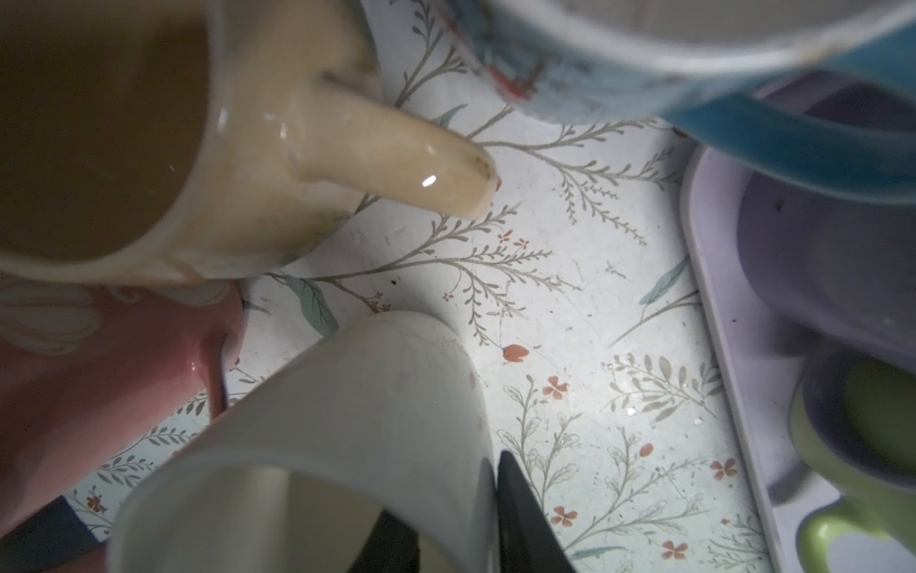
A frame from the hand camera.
estimated depth of the lilac tray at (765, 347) (inches)	5
the pink mug up/down from approach axis (gripper frame) (inches; use signs: + is down)	-1
jaw alignment to the lilac tray (inches; count right and down as positive)	+5, +0
the pink mug sideways correction (inches; count right as positive)	-4
